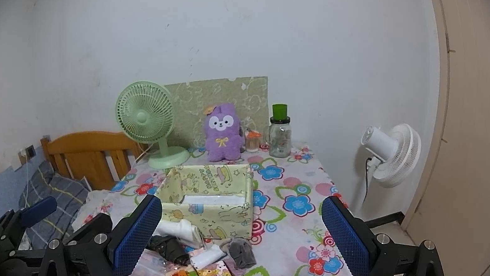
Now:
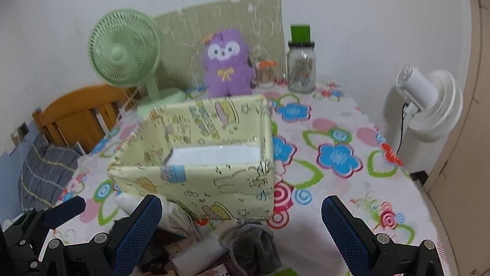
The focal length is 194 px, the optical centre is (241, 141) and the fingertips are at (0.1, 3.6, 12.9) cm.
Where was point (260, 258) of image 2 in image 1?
[243, 253]
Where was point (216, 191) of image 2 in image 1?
[219, 219]
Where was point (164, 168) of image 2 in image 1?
[191, 205]
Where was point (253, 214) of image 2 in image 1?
[239, 235]
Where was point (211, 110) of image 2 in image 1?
[214, 172]
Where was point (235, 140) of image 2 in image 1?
[228, 192]
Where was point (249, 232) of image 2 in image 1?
[237, 241]
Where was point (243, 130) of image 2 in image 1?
[234, 186]
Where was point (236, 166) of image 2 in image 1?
[231, 205]
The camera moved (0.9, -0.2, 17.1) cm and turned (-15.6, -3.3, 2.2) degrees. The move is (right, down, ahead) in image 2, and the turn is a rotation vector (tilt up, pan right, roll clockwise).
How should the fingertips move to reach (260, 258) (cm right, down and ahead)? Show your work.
Same point in image 1: (243, 253)
Lens distortion: too large to triangulate
Depth by eye ≈ 15.3 cm
Right of the camera ≈ 1.7 cm
Down from the camera ≈ 10.7 cm
From the fingertips = (right, down, depth) - fingertips = (1.7, 10.7, 15.3) - (0.1, 3.6, 12.9) = (1.6, 7.1, 2.4) cm
Is that point where the fingertips would close? no
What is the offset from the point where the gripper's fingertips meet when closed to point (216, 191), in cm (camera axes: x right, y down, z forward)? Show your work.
Same point in image 1: (219, 219)
Lens distortion: too large to triangulate
Depth by eye ≈ 19.5 cm
Right of the camera = (x - centre x) · depth / focal length = (216 - 241) · 19.5 / 194 = -2.5 cm
Down from the camera = (y - centre y) · depth / focal length = (191 - 141) · 19.5 / 194 = 5.0 cm
From the fingertips = (right, down, depth) - fingertips = (-2.5, 5.0, 19.5) - (0.1, 3.6, 12.9) = (-2.6, 1.4, 6.6) cm
Is that point where the fingertips would close? no
